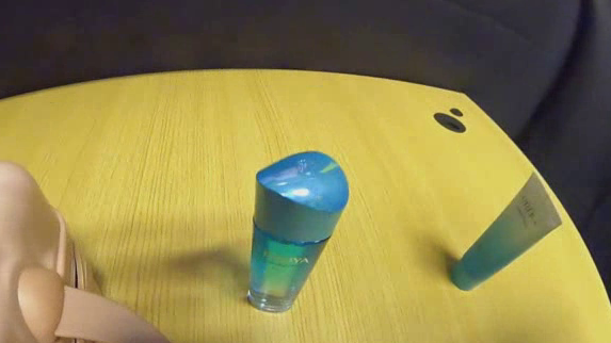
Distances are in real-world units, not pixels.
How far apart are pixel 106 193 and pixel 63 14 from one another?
296mm

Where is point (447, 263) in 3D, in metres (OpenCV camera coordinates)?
(0.138, 0.088, 0.295)

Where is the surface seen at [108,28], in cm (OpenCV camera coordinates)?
(-23.1, -23.4, 36.1)

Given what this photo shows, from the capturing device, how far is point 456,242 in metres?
0.32

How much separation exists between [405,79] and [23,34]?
564mm

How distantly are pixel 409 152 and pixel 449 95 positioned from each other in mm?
231

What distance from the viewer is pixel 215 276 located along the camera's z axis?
0.23 meters

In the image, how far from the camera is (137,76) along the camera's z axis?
1.429ft

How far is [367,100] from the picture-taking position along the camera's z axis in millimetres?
479

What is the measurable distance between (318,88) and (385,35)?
15.2 cm

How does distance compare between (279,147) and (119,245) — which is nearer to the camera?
(119,245)

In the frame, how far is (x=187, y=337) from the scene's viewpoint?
191 millimetres

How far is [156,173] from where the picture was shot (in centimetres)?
29.6

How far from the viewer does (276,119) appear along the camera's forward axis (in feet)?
1.27

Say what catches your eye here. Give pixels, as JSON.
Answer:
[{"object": "wooden table", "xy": [178, 141]}, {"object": "teal tube", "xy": [503, 237]}, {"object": "blue bottle", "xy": [298, 231]}]

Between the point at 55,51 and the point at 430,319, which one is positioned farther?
the point at 55,51

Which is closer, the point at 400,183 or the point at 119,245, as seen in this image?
the point at 119,245

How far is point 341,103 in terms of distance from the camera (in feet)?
1.47
